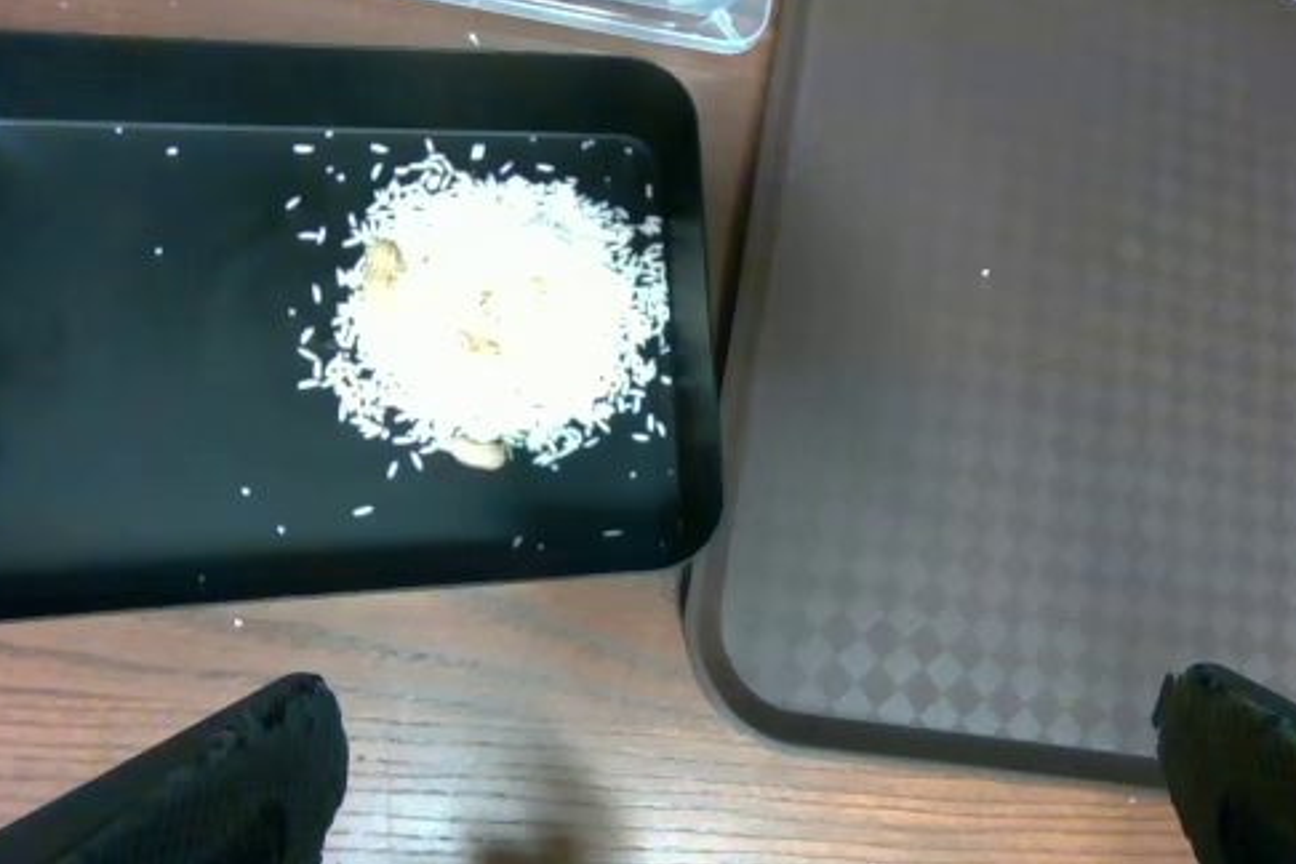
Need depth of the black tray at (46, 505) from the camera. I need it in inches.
11.3in
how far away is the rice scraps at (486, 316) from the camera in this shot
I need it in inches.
12.5in
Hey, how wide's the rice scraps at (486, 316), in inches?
4.7in
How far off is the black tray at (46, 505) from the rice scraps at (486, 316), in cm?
15.7cm
